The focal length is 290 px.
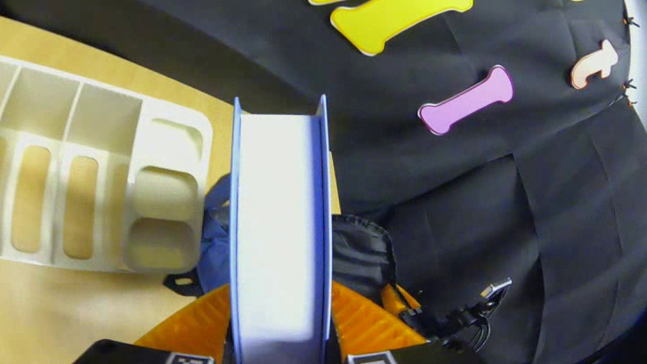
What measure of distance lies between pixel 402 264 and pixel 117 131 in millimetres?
1173

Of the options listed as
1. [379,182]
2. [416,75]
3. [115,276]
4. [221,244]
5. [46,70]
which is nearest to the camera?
[46,70]

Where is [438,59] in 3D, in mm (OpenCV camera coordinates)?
(254, -285, 513)

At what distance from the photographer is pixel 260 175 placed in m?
0.11

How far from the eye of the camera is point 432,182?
97.4cm

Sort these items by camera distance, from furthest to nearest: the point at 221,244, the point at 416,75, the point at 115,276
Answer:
the point at 416,75 > the point at 221,244 > the point at 115,276

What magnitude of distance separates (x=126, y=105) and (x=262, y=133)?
0.912ft

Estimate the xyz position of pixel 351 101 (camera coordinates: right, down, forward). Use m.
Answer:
(0.072, -0.213, 0.644)

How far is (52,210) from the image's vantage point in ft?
0.85

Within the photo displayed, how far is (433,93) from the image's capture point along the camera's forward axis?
61.4 cm

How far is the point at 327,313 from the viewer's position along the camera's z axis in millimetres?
100

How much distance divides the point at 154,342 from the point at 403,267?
1228 millimetres

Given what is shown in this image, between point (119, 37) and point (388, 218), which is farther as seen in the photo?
point (388, 218)

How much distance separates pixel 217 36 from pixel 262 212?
472mm

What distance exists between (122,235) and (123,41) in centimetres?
43.0

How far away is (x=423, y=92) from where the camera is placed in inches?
24.09

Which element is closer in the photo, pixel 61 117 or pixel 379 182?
pixel 61 117

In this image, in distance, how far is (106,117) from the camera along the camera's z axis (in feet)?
0.92

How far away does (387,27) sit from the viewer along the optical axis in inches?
17.39

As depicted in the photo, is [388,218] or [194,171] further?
[388,218]

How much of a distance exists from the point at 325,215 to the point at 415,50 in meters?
0.53

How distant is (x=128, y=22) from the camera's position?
1.104 feet

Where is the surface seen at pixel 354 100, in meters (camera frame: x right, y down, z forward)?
(0.078, -0.216, 0.638)
